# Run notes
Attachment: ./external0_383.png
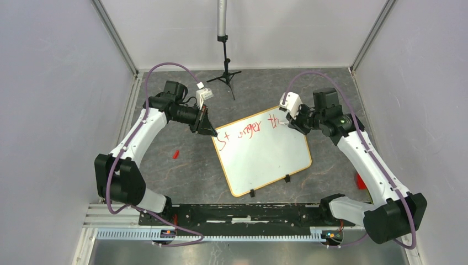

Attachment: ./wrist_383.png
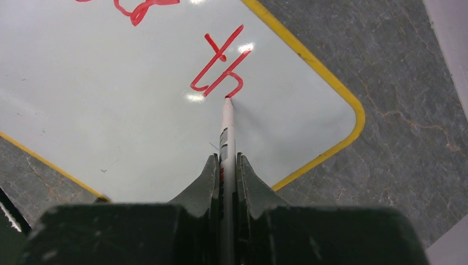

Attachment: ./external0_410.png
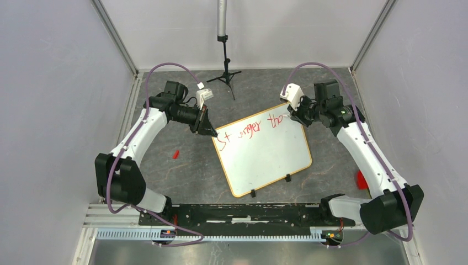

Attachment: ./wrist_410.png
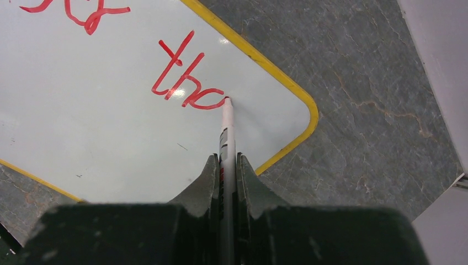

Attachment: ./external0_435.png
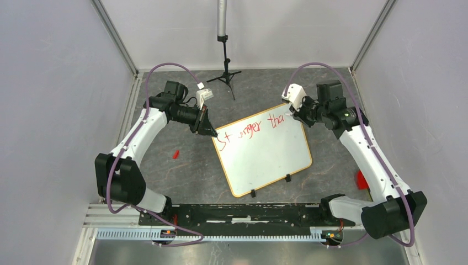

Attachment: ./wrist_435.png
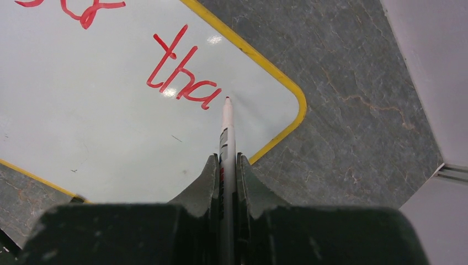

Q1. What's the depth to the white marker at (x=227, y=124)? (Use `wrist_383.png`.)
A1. 15.6 cm

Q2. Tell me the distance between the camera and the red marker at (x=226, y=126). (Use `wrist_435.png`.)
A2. 15.6 cm

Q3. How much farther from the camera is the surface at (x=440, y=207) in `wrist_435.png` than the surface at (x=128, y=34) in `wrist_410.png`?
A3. 33.2 cm

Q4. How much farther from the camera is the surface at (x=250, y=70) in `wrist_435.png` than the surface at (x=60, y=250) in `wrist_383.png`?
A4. 14.6 cm

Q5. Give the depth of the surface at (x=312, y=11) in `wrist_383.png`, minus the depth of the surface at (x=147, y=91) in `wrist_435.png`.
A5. 17.6 cm

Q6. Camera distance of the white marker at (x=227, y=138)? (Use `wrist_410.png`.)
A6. 14.6 cm

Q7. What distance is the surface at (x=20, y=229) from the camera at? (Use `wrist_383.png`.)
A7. 29.3 cm

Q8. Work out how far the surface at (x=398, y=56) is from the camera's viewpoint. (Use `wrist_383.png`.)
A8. 41.4 cm

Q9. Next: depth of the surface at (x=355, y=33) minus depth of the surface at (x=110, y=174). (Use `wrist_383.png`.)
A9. 13.3 cm

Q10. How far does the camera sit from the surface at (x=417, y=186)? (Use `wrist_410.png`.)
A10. 47.7 cm

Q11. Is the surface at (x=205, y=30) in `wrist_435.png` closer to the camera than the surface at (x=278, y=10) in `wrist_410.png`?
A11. yes

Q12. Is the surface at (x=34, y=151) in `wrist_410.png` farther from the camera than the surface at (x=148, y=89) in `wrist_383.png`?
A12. yes

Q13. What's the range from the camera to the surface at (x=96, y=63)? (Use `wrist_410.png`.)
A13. 17.8 cm

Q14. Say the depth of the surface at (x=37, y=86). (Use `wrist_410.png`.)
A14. 19.9 cm

